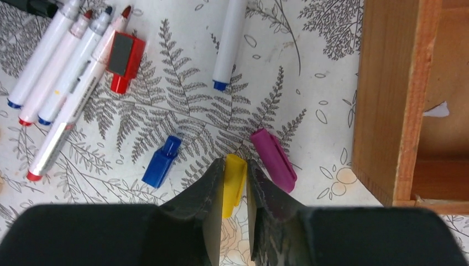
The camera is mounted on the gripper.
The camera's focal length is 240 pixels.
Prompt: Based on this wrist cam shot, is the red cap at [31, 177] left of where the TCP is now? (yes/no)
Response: Yes

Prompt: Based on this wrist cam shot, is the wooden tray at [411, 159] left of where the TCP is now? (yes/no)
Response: No

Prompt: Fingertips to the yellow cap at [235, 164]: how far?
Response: 0.6 cm

